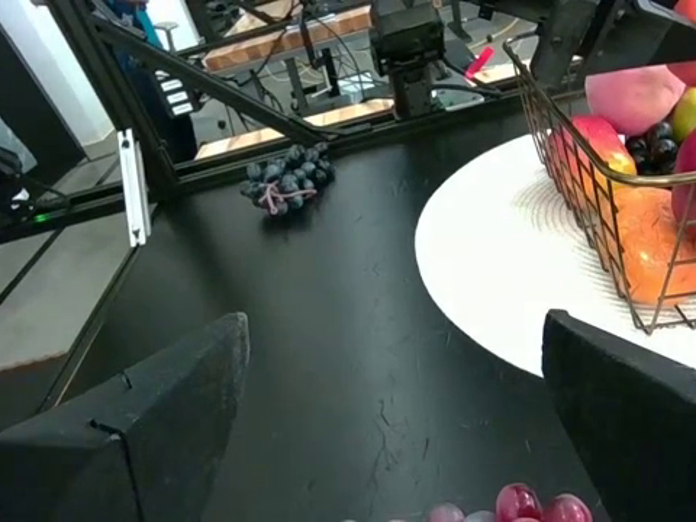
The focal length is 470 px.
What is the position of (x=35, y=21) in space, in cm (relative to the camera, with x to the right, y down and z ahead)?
(-210.0, -161.5, 316.9)

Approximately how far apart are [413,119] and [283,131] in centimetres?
16.8

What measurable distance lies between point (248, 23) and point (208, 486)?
6.020 feet

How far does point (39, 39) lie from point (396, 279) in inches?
153.12

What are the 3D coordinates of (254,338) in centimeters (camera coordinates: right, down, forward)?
(-7.4, 6.2, 37.9)

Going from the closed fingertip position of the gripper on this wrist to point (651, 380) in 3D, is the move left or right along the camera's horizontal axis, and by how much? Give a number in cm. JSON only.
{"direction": "right", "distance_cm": 3.3}

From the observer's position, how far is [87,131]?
3.611m

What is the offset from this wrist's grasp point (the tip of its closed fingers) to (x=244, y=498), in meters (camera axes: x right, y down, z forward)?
(-0.073, 0.118, 0.162)

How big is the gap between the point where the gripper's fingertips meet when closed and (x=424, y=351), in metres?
0.219

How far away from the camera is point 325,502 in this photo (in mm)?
257

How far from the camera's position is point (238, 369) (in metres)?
0.100

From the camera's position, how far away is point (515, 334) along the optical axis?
0.309 m

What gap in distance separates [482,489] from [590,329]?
18.1cm

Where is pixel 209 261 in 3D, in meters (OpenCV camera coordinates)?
(-0.143, 0.001, 0.493)

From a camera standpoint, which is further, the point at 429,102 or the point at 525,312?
the point at 429,102

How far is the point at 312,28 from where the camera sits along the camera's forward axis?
139.6 centimetres

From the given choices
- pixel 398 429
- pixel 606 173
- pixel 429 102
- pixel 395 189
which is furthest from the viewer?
pixel 429 102

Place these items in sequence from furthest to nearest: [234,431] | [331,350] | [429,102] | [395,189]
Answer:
[429,102]
[395,189]
[331,350]
[234,431]

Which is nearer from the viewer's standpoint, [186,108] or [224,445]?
[224,445]

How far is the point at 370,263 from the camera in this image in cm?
41.6

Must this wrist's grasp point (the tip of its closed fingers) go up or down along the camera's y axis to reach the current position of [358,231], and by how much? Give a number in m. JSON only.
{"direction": "up", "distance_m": 0.047}

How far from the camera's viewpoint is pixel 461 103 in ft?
1.958

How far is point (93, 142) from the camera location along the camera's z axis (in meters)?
3.669

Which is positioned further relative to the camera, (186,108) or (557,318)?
(186,108)

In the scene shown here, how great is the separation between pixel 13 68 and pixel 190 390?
3.974 m

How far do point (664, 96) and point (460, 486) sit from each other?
330 mm

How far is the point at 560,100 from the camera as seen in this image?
22.52 inches
